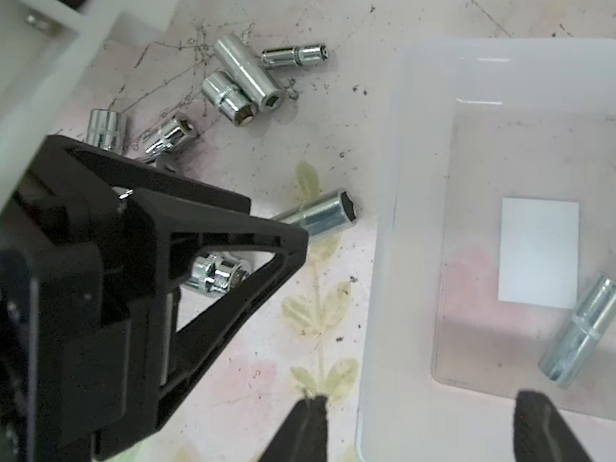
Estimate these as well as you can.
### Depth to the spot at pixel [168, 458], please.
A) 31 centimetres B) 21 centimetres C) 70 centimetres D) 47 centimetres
A

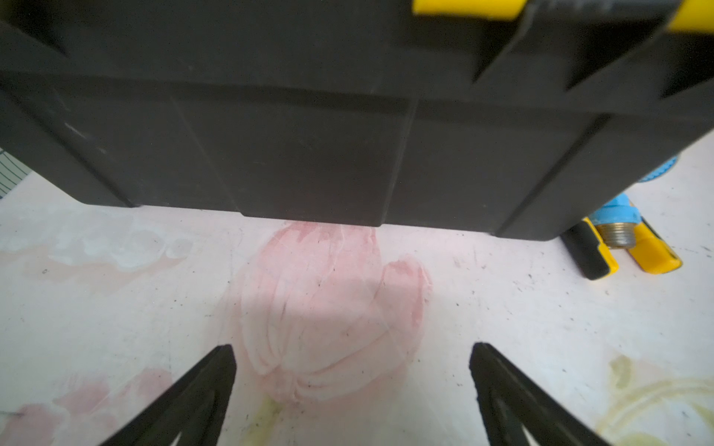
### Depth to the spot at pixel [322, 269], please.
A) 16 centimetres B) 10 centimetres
A

